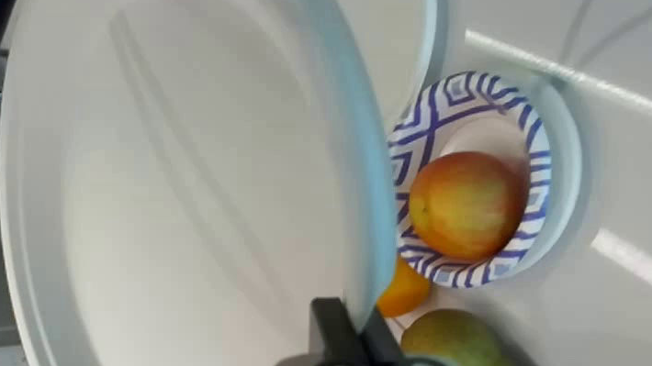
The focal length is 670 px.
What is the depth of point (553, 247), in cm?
45.4
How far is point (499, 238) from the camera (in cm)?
45.6
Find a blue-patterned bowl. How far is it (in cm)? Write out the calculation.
Location: (468, 116)
Edge pixels: (463, 73), (482, 285)
Size in pixels = sqrt((482 - 463)**2 + (285 - 73)**2) = 213 px
Actual size ~ 15.8 cm
Distance from the camera = focal length * actual size / size in pixels = 670 * 15.8 / 213 = 49.7 cm
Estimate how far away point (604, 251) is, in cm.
42.2
